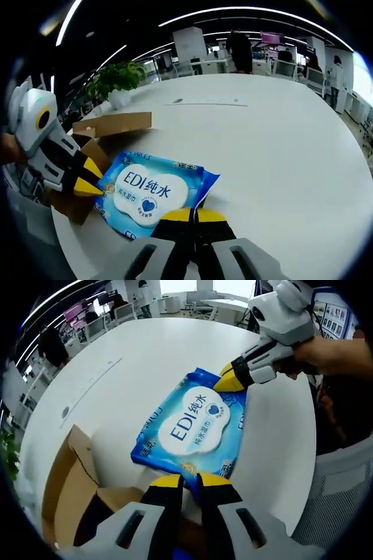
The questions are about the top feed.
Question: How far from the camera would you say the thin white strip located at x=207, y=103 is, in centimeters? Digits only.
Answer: 37.1

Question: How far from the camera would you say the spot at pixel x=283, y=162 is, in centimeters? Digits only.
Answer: 15.7

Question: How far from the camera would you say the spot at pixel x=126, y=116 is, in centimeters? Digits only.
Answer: 22.1

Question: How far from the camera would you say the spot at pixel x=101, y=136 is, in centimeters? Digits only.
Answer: 17.7

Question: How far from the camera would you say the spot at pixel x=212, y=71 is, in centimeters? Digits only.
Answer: 252.6

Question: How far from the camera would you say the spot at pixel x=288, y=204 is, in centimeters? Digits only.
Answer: 10.9

